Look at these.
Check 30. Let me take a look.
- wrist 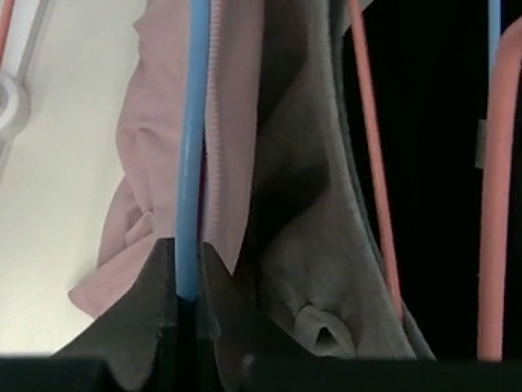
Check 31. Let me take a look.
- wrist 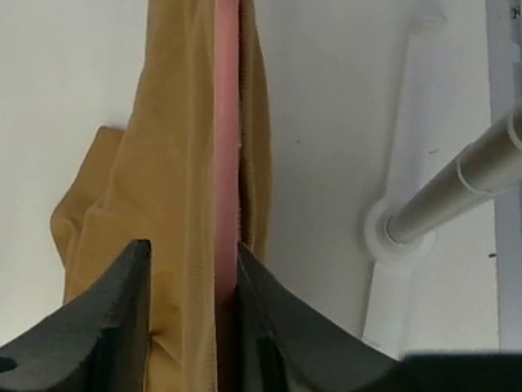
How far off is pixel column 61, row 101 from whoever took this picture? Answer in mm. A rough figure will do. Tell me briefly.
525mm.

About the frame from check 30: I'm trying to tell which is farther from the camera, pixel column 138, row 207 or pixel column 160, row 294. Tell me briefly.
Pixel column 138, row 207 is farther.

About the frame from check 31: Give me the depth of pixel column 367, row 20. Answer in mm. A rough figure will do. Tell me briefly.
The camera is 532mm from pixel column 367, row 20.

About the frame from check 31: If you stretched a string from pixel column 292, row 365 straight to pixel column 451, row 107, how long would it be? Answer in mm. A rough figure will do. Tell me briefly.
Approximately 478mm.

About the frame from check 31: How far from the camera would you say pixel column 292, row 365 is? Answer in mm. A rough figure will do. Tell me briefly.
The depth is 73mm.

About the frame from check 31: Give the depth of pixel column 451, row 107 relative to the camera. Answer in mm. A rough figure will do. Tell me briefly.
515mm or so.

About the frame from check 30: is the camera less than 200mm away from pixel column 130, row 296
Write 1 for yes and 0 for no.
1

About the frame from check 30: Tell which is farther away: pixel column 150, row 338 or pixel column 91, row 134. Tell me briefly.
It would be pixel column 91, row 134.

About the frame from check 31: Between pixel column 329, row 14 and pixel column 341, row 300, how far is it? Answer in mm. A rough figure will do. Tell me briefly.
Around 251mm.

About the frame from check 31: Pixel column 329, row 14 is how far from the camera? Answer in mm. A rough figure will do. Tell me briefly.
Estimated at 534mm.

